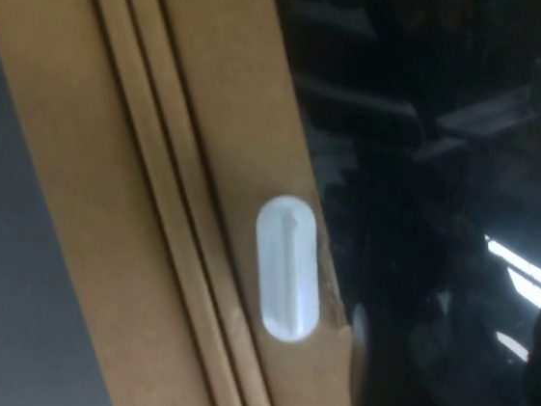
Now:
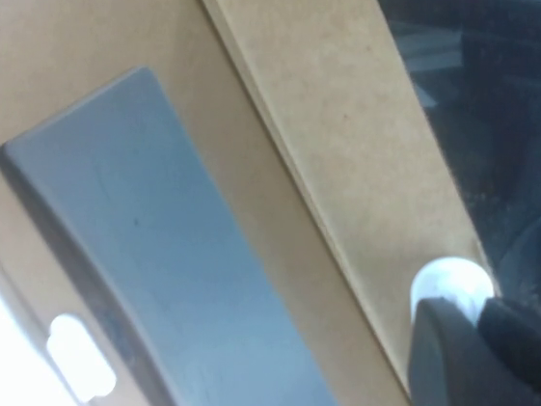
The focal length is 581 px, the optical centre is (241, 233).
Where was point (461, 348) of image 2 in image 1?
on the gripper
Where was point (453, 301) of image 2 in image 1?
moved
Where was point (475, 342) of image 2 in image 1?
on the gripper
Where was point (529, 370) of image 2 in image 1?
on the gripper
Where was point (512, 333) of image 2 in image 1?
on the gripper
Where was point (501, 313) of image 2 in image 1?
on the gripper
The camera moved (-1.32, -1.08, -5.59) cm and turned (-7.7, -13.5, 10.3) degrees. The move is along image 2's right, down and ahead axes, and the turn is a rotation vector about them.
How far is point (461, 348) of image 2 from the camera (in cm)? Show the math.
In image 1: it moves with the camera, so can't triangulate
Estimated depth ~ 9.0 cm
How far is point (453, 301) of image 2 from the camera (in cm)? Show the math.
In image 1: it moved, so can't triangulate
Estimated depth ~ 11.1 cm
